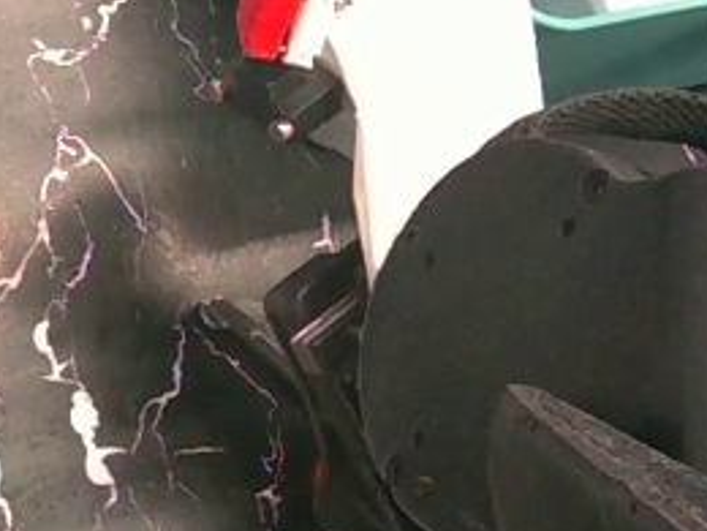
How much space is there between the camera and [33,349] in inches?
13.42

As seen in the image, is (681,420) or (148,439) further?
(148,439)

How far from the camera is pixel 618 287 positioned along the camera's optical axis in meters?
0.15

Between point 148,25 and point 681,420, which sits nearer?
point 681,420

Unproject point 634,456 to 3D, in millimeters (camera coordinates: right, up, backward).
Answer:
(27, -19, -121)

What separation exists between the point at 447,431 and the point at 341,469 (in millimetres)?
136

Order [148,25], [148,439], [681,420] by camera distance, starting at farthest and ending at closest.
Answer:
[148,25] → [148,439] → [681,420]

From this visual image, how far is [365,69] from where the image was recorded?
242 mm

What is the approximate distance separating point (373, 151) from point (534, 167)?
80 mm

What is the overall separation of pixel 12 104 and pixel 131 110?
39 mm

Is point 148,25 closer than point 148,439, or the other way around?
point 148,439

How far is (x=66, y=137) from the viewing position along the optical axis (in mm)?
358

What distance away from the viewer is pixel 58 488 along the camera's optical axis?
1.104 ft

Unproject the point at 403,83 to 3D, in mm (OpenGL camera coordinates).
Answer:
(9, 36, -240)

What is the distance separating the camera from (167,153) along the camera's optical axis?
1.224ft

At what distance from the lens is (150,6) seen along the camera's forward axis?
14.96 inches

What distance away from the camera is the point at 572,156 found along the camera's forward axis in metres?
0.16

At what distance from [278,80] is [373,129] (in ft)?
0.10

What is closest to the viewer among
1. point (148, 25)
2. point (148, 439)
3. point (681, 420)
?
point (681, 420)

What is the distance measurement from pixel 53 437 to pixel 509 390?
0.22 metres

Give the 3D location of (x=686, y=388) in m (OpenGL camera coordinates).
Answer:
(0.036, -0.014, -0.138)

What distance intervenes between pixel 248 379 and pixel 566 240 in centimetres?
22.8

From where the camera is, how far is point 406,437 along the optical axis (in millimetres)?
173
